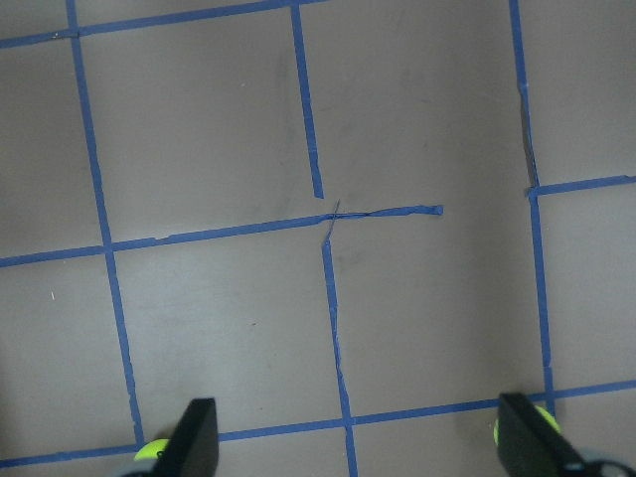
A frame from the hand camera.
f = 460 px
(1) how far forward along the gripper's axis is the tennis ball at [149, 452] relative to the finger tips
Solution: 31.9 cm.
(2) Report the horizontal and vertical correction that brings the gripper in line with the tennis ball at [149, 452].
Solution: Left 20.1 cm, down 20.9 cm.
